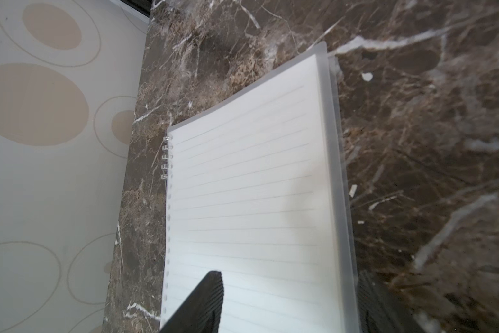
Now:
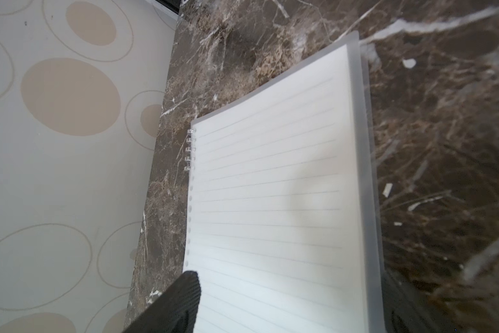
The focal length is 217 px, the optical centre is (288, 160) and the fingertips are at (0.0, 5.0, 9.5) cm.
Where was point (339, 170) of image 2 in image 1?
[312, 173]
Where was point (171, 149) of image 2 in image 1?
[145, 157]
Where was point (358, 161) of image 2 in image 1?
[329, 165]
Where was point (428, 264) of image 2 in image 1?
[386, 257]
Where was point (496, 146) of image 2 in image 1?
[437, 151]
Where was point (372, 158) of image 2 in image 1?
[341, 162]
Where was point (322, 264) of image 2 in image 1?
[299, 262]
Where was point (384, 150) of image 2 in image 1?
[348, 155]
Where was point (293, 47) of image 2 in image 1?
[265, 57]
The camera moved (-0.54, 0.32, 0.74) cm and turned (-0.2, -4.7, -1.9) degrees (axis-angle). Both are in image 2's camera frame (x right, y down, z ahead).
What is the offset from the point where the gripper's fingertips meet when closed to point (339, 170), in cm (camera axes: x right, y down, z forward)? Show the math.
Match in image 1: (312, 173)
Lens distortion: small
With the camera's turn undone = (312, 173) rotated by (0.2, 4.7, 1.9) degrees = (330, 173)
Parallax in x = 330 - 339 = -9 px, too small to triangulate
Depth by eye ≈ 12.0 cm
Right of the camera = (x - centre x) · depth / focal length = (339 - 288) · 12.0 / 217 = 2.8 cm
Down from the camera = (y - centre y) · depth / focal length = (170 - 160) · 12.0 / 217 = 0.6 cm
Offset = (right, down, depth) - fingertips = (2.8, 0.6, 12.0) - (0.0, 5.0, 9.5) = (2.8, -4.4, 2.5) cm
Between the fingers? no
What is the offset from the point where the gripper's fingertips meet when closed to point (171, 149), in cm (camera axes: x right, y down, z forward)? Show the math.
Match in image 1: (145, 157)
Lens distortion: small
With the camera's turn undone = (145, 157) rotated by (0.2, 4.7, 1.9) degrees = (169, 152)
Parallax in y = 152 - 149 = 3 px, too small to triangulate
Depth by eye ≈ 29.4 cm
Right of the camera = (x - centre x) · depth / focal length = (171 - 288) · 29.4 / 217 = -15.9 cm
Down from the camera = (y - centre y) · depth / focal length = (149 - 160) · 29.4 / 217 = -1.5 cm
Offset = (right, down, depth) - fingertips = (-15.9, -1.5, 29.4) - (0.0, 5.0, 9.5) = (-15.9, -6.5, 19.9) cm
Between the fingers? no
